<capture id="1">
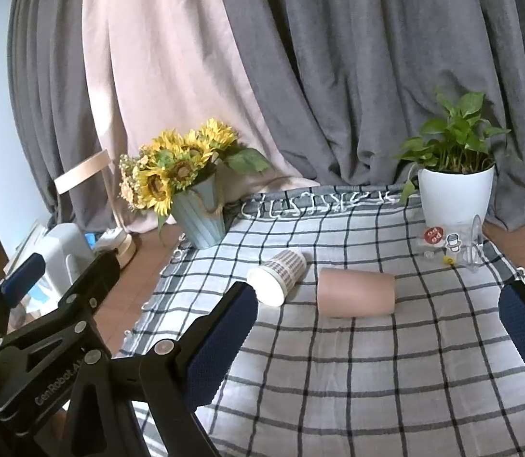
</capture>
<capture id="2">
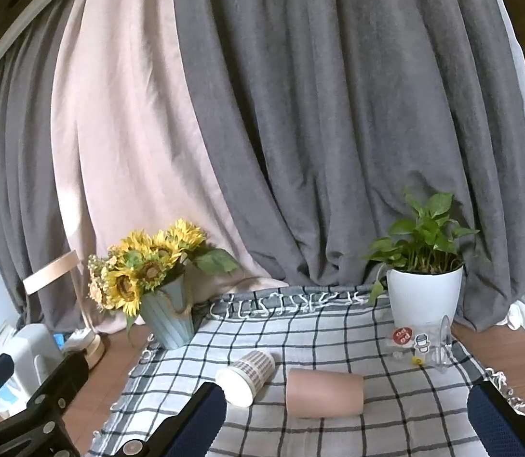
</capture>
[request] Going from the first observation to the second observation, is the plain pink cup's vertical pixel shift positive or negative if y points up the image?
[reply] negative
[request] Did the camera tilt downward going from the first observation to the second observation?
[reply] no
